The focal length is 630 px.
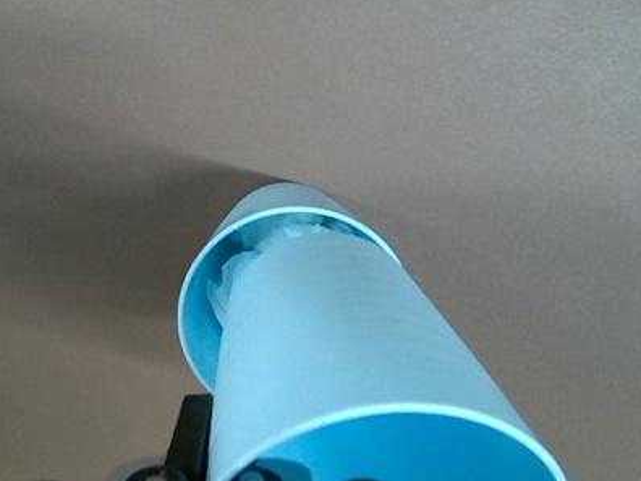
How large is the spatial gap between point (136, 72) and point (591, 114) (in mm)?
196

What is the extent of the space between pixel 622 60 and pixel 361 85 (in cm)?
11.1

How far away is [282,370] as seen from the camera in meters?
0.129

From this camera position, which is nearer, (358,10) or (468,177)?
(358,10)

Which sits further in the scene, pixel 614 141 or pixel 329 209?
pixel 614 141

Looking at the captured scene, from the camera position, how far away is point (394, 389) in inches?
4.58

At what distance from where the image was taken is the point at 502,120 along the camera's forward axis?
0.905 feet

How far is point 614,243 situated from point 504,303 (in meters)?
0.056

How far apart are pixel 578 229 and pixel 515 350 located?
0.064 meters

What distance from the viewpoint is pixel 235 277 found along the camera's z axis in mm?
203

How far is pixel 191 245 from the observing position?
0.913ft

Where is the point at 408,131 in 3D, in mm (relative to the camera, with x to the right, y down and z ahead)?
(38, -47, 274)

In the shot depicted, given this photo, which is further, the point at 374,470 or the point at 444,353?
the point at 374,470

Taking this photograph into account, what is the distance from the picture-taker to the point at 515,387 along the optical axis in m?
0.317

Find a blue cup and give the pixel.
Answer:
(379,417)

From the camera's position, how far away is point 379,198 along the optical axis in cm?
28.2

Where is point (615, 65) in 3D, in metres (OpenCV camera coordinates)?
(0.125, -0.075, 0.272)

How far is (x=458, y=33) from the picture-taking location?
263 millimetres
